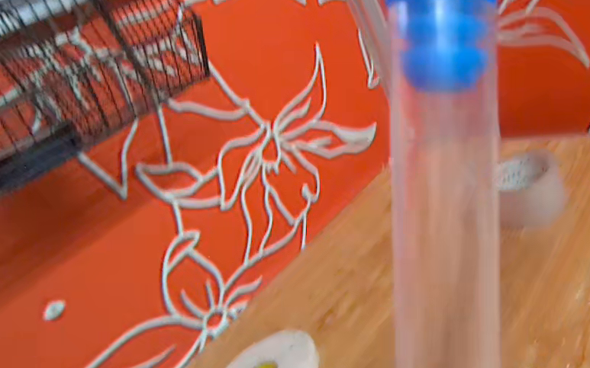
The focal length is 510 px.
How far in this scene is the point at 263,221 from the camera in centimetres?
79.5

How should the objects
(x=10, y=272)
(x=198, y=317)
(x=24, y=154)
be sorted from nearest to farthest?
(x=24, y=154) < (x=10, y=272) < (x=198, y=317)

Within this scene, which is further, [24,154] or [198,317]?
[198,317]

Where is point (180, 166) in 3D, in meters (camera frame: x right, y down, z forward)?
(-0.131, -0.021, 0.727)

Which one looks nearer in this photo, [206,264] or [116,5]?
[116,5]

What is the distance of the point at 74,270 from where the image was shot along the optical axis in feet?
2.16

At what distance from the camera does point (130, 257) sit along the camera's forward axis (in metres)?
0.69

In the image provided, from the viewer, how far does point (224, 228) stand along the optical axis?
2.495 feet

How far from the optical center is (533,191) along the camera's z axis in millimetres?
526

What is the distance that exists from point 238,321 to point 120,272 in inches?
5.66

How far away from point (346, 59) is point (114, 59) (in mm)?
369

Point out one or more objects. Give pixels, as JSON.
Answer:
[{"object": "tube", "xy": [444, 260]}]

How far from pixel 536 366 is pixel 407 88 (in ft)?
1.29

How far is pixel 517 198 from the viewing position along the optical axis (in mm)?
535

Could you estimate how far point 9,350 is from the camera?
626 mm

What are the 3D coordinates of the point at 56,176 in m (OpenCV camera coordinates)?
(-0.235, -0.007, 0.651)

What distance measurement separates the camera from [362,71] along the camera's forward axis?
91.6 cm

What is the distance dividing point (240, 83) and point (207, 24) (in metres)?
0.08
